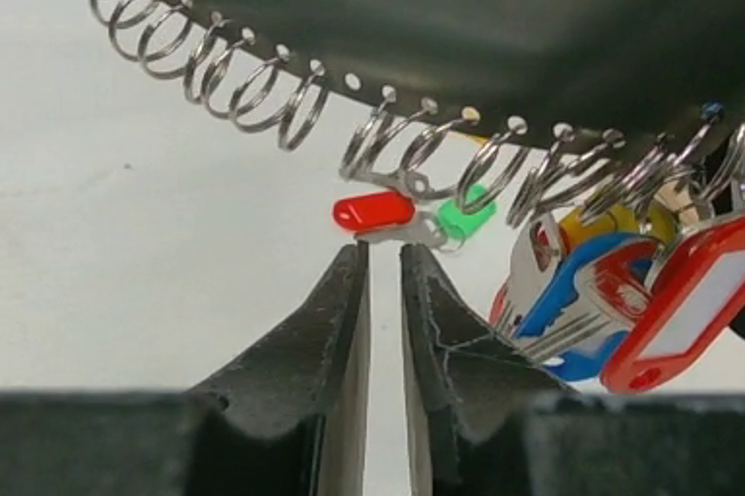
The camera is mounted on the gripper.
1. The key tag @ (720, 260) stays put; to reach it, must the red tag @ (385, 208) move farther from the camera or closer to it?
closer
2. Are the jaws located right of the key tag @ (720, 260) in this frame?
no
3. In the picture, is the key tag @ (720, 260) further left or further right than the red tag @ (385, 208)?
right
